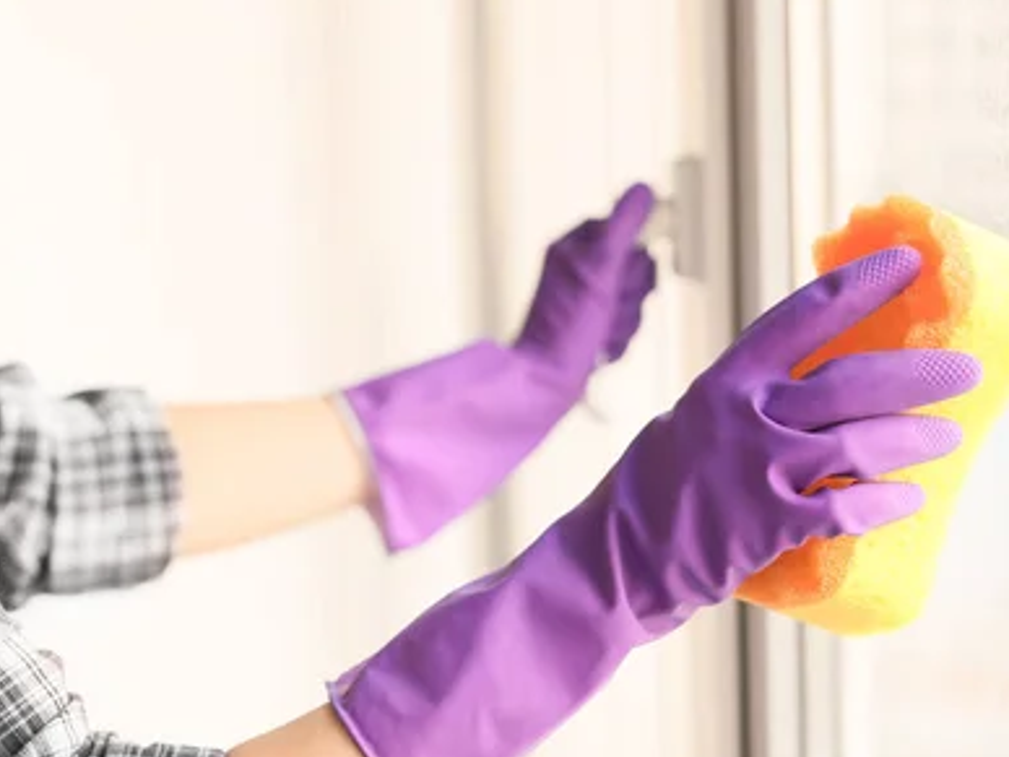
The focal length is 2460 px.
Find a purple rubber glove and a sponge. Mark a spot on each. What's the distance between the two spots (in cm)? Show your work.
Purple rubber glove: pixel (659, 542), depth ≈ 95.0 cm
Sponge: pixel (924, 316), depth ≈ 98.2 cm
Offset across the image ≈ 13.8 cm
Depth offset = 98.2 - 95.0 = 3.2 cm
Total distance = √(offset across the image² + depth offset²) = √(13.8² + 3.2²) = 14.2 cm
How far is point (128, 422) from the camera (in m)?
1.24
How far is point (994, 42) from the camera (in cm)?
122.2
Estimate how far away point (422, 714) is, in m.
0.93
